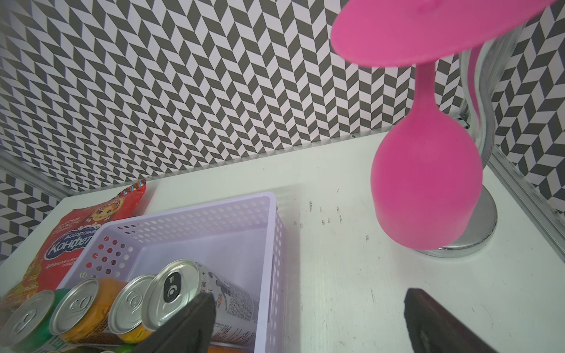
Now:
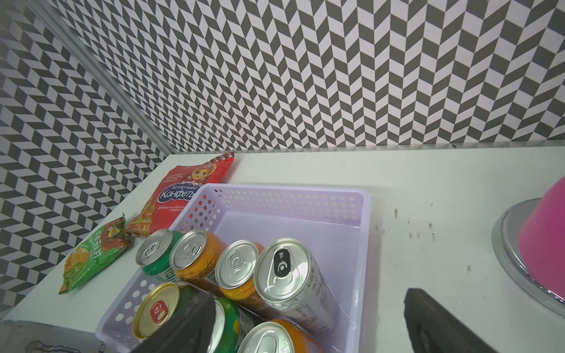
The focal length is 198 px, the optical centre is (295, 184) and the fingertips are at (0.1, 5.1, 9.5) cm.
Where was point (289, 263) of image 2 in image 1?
[179, 285]
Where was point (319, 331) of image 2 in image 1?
[243, 339]
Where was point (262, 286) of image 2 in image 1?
[151, 318]
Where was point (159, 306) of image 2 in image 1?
out of view
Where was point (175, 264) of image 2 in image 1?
[59, 327]
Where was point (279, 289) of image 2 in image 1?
[167, 314]
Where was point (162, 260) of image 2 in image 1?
[41, 329]
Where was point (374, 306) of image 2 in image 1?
[296, 295]
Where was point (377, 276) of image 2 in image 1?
[298, 267]
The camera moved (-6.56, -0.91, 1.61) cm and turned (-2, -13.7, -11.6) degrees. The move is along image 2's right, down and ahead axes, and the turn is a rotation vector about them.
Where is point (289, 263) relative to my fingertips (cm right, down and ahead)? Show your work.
In image 1: (179, 285)
Lens distortion: small
Without the rotation = (179, 285) rotated by (2, 13.7, 11.6) degrees = (222, 248)
Shift in x = 222 − 289 = -67 px
Pixels from centre = 222 − 295 = -73 px
Depth = (focal length × move right − pixels from centre × move ahead) / shift = (198 × (-6.56) − (-73) × 1.61) / (-67) = (-1298.88 − (-117.53)) / (-67) = -1181.35 / (-67) = 17.6 cm
Right of the camera ≈ -0.6 cm
Down from the camera ≈ 6.6 cm
From the fingertips = (right, down, depth) − fingertips = (-0.6, 6.6, 17.6) − (0.1, 5.1, 9.5) = (-0.7, 1.5, 8.1) cm
Would the fingertips close on that exact spot? no
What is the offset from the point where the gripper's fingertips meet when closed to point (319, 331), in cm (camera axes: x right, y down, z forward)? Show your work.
In image 1: (243, 339)
Lens distortion: small
Without the rotation = (243, 339) rotated by (2, 13.7, 11.6) degrees = (265, 313)
Shift in x = 265 − 319 = -54 px
Pixels from centre = 265 − 295 = -30 px
Depth = (focal length × move right − pixels from centre × move ahead) / shift = (198 × (-6.56) − (-30) × 1.61) / (-54) = (-1298.88 − (-48.3)) / (-54) = -1250.58 / (-54) = 23.2 cm
Right of the camera ≈ 2.7 cm
Down from the camera ≈ 16.1 cm
From the fingertips = (right, down, depth) − fingertips = (2.7, 16.1, 23.2) − (0.1, 5.1, 9.5) = (2.6, 11.0, 13.7) cm
Would the fingertips close on that exact spot? no
